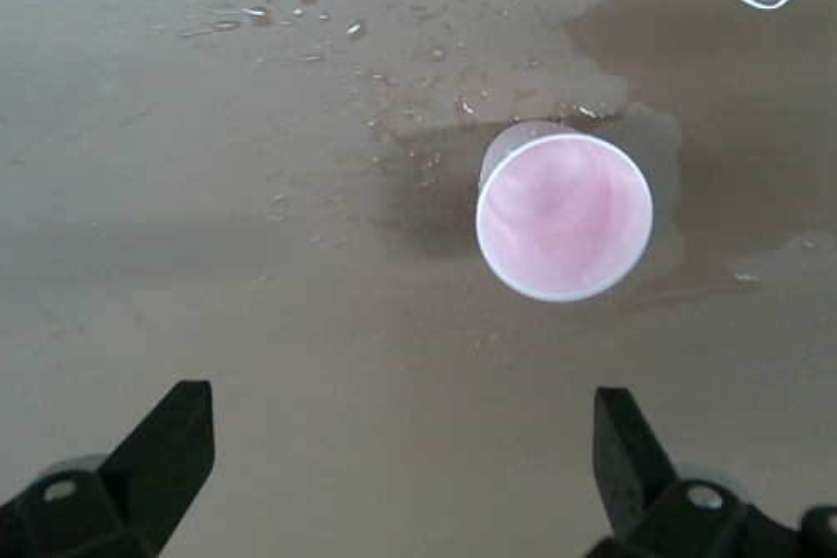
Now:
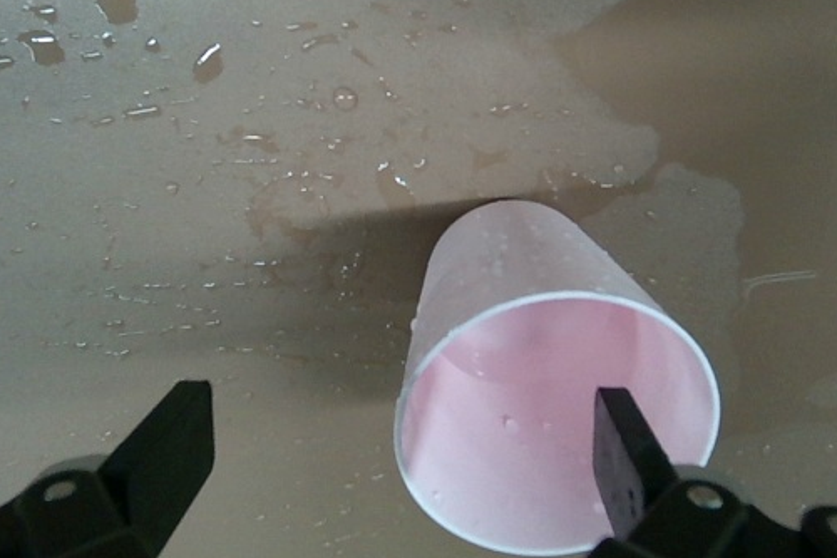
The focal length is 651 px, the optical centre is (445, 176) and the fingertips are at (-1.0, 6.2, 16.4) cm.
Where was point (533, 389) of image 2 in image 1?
[548, 236]
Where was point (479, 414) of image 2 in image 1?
[515, 245]
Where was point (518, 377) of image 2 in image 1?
[539, 231]
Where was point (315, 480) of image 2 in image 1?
[398, 317]
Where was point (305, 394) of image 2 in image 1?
[396, 252]
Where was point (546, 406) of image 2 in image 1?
[556, 243]
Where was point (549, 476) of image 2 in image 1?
[557, 269]
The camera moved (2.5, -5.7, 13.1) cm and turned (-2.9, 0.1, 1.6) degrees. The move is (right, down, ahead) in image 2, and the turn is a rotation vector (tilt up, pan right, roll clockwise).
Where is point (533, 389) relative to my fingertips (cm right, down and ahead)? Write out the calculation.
Same point in image 1: (548, 236)
Lens distortion: small
Corrected for the turn = (548, 236) rotated by (2.9, -0.1, -1.6) degrees = (548, 200)
Disparity in y = 200 - 389 = -189 px
Pixels from centre = 200 - 176 = 24 px
Depth = (focal length * move down - pixels from centre * move ahead) / disparity = (651 * (-5.7) - 24 * 13.1) / (-189) = (-3710.7 - 314.4) / (-189) = -4025.1 / (-189) = 21.3 cm
Right of the camera = (x - centre x) * depth / focal length = (533 - 445) * 21.3 / 651 = 2.9 cm
Down from the camera = (y - centre y) * depth / focal length = (389 - 176) * 21.3 / 651 = 7.0 cm
From the fingertips = (right, down, depth) - fingertips = (2.9, 7.0, 21.3) - (-1.0, 6.2, 16.4) = (3.9, 0.8, 4.9) cm
Between the fingers? no
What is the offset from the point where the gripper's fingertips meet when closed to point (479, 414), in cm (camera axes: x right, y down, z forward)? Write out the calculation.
Same point in image 1: (515, 245)
Lens distortion: small
Corrected for the turn = (515, 245) rotated by (2.9, -0.1, -1.6) degrees = (515, 210)
Disparity in y = 210 - 414 = -204 px
Pixels from centre = 210 - 176 = 34 px
Depth = (focal length * move down - pixels from centre * move ahead) / disparity = (651 * (-5.7) - 34 * 13.1) / (-204) = (-3710.7 - 445.4) / (-204) = -4156.1 / (-204) = 20.4 cm
Right of the camera = (x - centre x) * depth / focal length = (479 - 445) * 20.4 / 651 = 1.1 cm
Down from the camera = (y - centre y) * depth / focal length = (414 - 176) * 20.4 / 651 = 7.5 cm
From the fingertips = (right, down, depth) - fingertips = (1.1, 7.5, 20.4) - (-1.0, 6.2, 16.4) = (2.1, 1.3, 4.0) cm
Between the fingers? no
